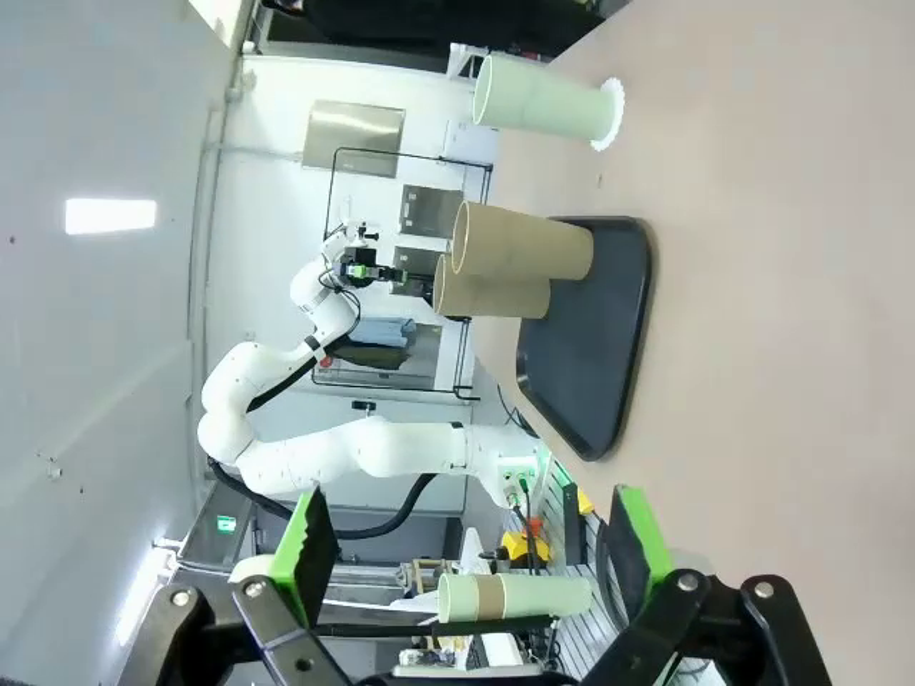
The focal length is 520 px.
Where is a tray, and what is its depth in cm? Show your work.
Position in the image: (586, 359)
Edge pixels: (561, 435), (606, 216)
Size in pixels = √((606 − 561)² + (435 − 216)²) = 224 px
Physical size ≈ 26.1 cm
Distance = focal length × physical size ÷ size in pixels = 520 × 26.1 ÷ 224 = 60.6 cm
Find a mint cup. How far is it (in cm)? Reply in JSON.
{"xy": [545, 99], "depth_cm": 53.2}
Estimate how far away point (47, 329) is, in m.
1.946
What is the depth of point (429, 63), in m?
3.951
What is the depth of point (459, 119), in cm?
407.8
